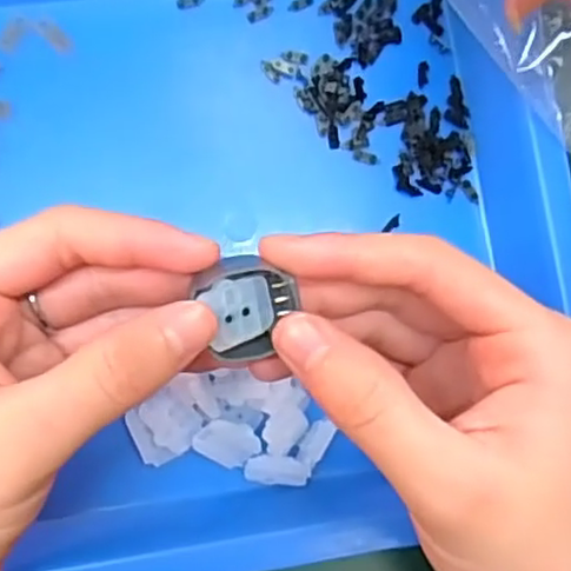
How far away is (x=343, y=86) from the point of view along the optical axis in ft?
0.952

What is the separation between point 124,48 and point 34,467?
168mm

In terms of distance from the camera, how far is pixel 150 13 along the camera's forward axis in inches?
11.16

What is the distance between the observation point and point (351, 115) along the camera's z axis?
0.290m

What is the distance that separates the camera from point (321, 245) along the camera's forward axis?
207 mm

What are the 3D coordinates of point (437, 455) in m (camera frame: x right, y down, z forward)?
(0.036, 0.040, 0.190)

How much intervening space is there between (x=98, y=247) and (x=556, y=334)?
0.389 feet

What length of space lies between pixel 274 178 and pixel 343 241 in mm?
83

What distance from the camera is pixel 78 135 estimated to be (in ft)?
0.911

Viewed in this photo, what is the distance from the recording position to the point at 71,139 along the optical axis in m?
0.277

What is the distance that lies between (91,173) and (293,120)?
77 mm

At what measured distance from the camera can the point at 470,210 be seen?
29.5cm

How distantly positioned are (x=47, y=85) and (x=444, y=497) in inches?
7.64

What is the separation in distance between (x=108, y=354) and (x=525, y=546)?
109mm

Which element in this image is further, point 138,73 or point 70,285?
point 138,73

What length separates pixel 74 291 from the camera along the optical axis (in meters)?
0.215

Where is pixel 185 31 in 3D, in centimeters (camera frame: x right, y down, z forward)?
(-3.7, -9.5, 28.6)

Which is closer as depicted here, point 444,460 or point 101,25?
point 444,460

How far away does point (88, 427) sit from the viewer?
0.179 metres

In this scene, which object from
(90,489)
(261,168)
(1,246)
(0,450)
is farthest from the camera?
(261,168)

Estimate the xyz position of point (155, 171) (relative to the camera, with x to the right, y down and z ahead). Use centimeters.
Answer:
(-4.8, -4.2, 28.3)

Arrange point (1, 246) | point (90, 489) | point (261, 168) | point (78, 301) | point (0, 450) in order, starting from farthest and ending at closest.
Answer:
point (261, 168), point (90, 489), point (78, 301), point (1, 246), point (0, 450)
